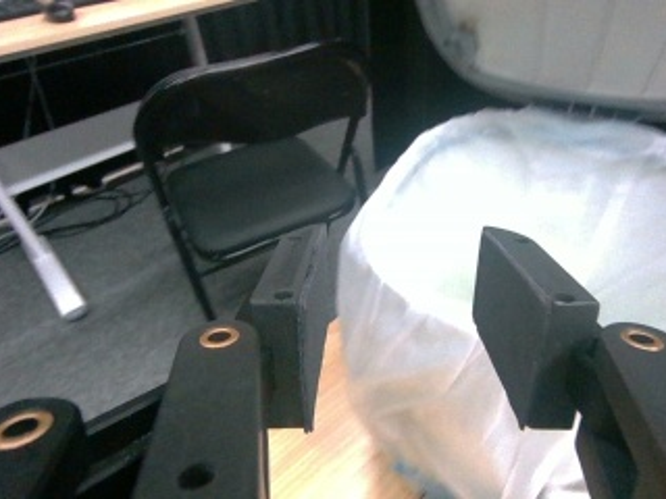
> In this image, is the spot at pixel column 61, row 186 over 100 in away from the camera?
Nope.
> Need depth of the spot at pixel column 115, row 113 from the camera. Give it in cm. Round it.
156 cm.
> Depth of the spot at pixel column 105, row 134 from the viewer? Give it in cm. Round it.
155 cm.
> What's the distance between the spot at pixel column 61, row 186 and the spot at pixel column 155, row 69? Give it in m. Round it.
0.60 m.
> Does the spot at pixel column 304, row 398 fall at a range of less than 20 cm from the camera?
Yep.
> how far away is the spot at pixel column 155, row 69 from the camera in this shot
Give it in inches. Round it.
63 in.
